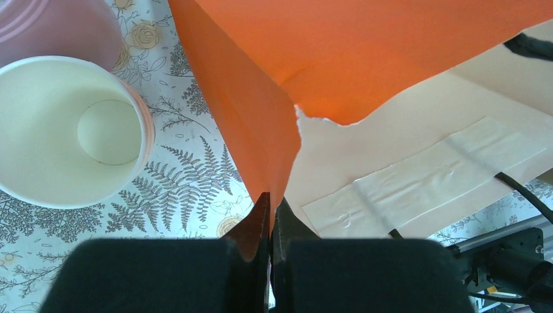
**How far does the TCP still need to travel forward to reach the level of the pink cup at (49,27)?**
Roughly 92 mm.

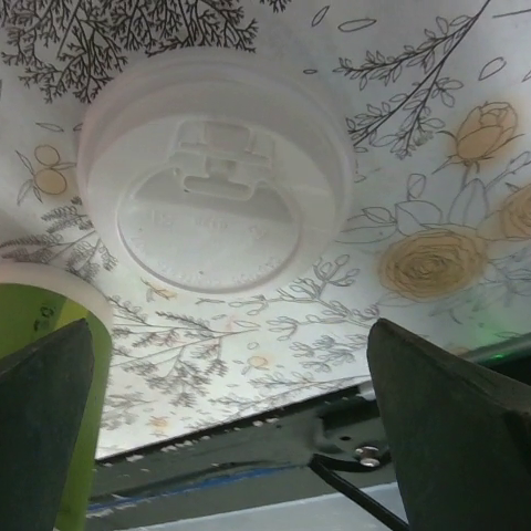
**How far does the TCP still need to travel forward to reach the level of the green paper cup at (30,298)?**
Roughly 28 mm.

